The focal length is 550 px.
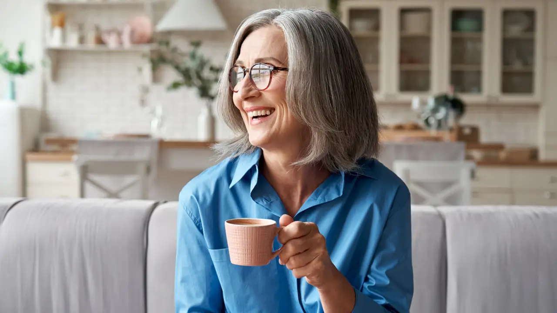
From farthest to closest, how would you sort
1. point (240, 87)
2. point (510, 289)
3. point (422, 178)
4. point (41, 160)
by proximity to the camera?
point (41, 160), point (422, 178), point (510, 289), point (240, 87)

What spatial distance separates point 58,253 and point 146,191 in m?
1.88

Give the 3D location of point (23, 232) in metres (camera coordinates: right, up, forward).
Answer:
(-0.65, -0.20, 1.41)

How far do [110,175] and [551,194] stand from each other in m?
3.60

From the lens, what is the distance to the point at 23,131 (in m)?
5.03

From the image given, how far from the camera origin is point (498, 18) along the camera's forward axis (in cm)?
511

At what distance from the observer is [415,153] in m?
3.17

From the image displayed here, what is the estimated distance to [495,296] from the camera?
1.30 meters

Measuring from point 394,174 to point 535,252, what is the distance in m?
0.49

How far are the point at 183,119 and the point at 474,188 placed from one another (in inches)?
110

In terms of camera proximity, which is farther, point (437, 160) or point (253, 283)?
point (437, 160)

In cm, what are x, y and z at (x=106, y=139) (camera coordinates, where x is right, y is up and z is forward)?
(-102, 10, 327)

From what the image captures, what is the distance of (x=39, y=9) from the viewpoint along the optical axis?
5.30 m

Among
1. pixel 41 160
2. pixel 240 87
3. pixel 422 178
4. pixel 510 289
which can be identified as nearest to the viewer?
pixel 240 87

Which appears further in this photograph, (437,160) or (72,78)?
(72,78)

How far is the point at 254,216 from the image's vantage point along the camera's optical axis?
1041 mm

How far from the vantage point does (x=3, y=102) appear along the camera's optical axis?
4.83 meters

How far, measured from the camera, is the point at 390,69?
206 inches

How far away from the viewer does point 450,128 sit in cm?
375

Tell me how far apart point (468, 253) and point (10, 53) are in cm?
513

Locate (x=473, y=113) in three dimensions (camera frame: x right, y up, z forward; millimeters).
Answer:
(1885, 415, 5352)

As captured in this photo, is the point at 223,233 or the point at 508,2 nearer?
the point at 223,233

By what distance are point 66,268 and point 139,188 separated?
1970 mm
